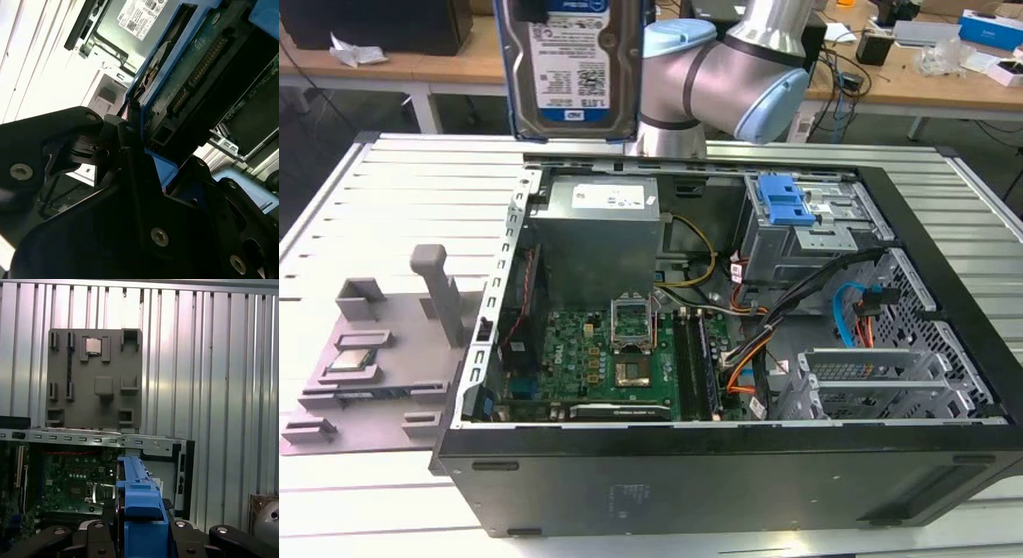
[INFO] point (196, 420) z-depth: 53.0 cm
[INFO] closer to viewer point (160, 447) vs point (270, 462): point (160, 447)
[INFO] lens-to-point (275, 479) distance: 54.4 cm
